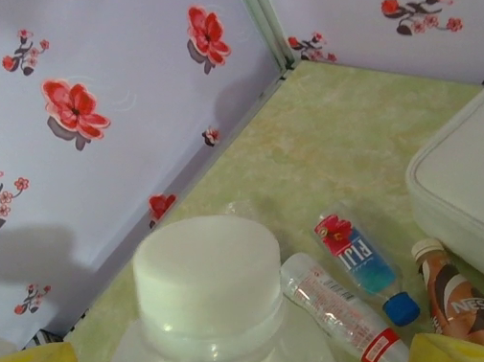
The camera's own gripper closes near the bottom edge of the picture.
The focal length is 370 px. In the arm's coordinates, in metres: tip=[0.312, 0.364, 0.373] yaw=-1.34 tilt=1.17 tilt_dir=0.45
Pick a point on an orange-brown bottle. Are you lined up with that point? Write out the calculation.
Orange-brown bottle: at (464, 314)
Going straight down, the gripper lands at: (242, 356)
Error right in the picture: about 0.074 m
Error up in the picture: about 0.106 m
Picture right, in the arm's axes = (cos(yaw), sin(yaw)) = (cos(-1.34), sin(-1.34)) = (0.229, -0.973)
Picture up, in the arm's axes = (-sin(yaw), cos(yaw)) = (0.973, 0.229)
Move = error right * picture right + error up * picture up = 0.074 * (0.229, -0.973) + 0.106 * (0.973, 0.229) = (0.120, -0.048) m
New position = tip + move = (0.312, 0.364) + (0.120, -0.048) = (0.432, 0.316) m
Distance to move = sqrt(0.120^2 + (-0.048)^2) = 0.129 m
Lined up (within 0.02 m)? 0.129 >= 0.02, so no
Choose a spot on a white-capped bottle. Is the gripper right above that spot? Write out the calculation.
White-capped bottle: at (349, 320)
Going straight down, the gripper lands at: (242, 356)
Error right in the picture: about -0.028 m (measured parallel to the ground, though from here the point appears right of the landing spot)
Error up in the picture: about 0.124 m
Picture right, in the arm's axes = (cos(yaw), sin(yaw)) = (cos(-1.34), sin(-1.34)) = (0.229, -0.973)
Picture up, in the arm's axes = (-sin(yaw), cos(yaw)) = (0.973, 0.229)
Move = error right * picture right + error up * picture up = -0.028 * (0.229, -0.973) + 0.124 * (0.973, 0.229) = (0.114, 0.056) m
New position = tip + move = (0.312, 0.364) + (0.114, 0.056) = (0.426, 0.420) m
Distance to move = sqrt(0.114^2 + 0.056^2) = 0.127 m
Lined up (within 0.02 m)? 0.127 >= 0.02, so no
